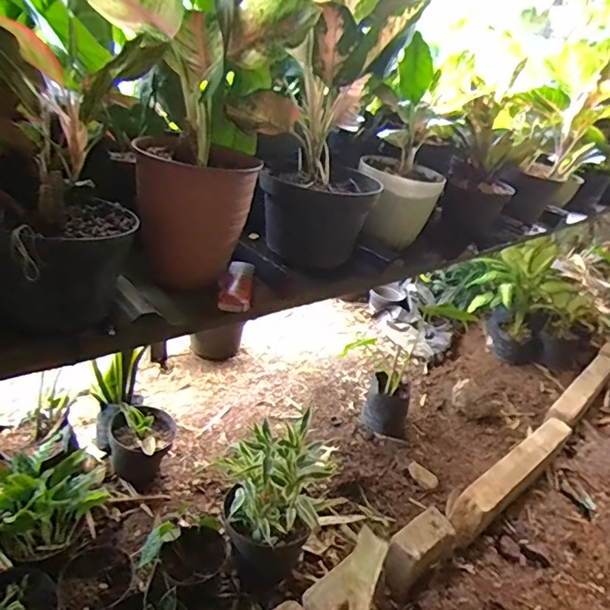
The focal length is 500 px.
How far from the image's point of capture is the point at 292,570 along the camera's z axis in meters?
1.156

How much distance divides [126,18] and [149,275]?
319mm

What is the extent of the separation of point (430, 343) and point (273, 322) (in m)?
0.677

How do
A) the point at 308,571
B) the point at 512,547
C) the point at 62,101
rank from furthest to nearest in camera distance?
the point at 512,547
the point at 308,571
the point at 62,101

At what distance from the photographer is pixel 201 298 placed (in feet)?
2.319

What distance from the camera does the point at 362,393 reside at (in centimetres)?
181.5

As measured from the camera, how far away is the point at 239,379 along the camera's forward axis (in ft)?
5.869

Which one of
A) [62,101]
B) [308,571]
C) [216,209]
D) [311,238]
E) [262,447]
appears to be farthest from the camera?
[308,571]

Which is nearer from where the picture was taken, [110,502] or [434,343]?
[110,502]

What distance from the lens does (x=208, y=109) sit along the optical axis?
2.152ft

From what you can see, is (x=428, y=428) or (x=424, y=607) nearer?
(x=424, y=607)

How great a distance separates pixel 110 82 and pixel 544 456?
1.415 m

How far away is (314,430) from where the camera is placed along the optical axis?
1619 mm

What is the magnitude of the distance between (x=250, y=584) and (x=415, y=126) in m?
1.073

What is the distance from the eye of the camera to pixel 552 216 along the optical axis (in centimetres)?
144.8

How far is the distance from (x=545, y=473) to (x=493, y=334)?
31.66 inches

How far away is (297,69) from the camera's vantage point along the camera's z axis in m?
0.861

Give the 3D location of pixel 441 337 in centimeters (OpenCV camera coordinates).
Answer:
(59.7, 14.3, 218.5)

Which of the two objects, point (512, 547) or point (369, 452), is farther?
point (369, 452)

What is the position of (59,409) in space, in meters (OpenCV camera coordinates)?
(-0.623, 0.265, 1.262)

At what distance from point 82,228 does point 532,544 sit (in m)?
1.323

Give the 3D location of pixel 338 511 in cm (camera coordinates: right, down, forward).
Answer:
(8.9, 55.5, 133.7)

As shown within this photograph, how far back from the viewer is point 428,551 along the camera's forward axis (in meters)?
1.112
